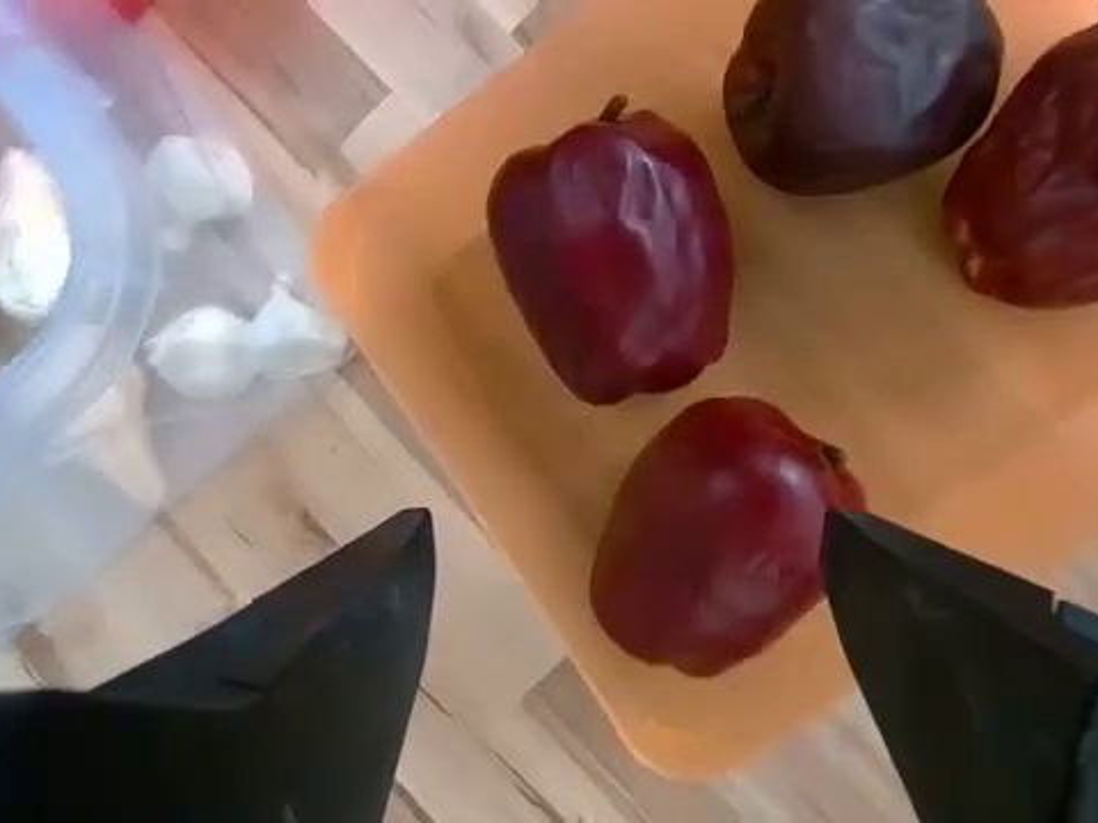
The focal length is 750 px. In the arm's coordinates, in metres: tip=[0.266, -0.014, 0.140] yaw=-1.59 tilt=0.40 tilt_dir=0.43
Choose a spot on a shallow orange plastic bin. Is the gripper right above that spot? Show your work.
Shallow orange plastic bin: pixel (1021, 421)
Spot straight below the gripper: (678, 484)
Offset right in the picture: about 0.108 m
Offset up in the picture: about 0.017 m
Picture right, in the arm's axes = (cos(yaw), sin(yaw)) = (cos(-1.59), sin(-1.59)) = (-0.019, -1.000)
Picture up, in the arm's axes = (-sin(yaw), cos(yaw)) = (1.000, -0.019)
Move = offset right * picture right + offset up * picture up = 0.108 * (-0.019, -1.000) + 0.017 * (1.000, -0.019) = (0.015, -0.108) m
Target = tip + move = (0.266, -0.014) + (0.015, -0.108) = (0.281, -0.122) m
Length of the move = sqrt(0.015^2 + (-0.108)^2) = 0.109 m
Lined up (within 0.02 m)? 0.109 >= 0.02, so no
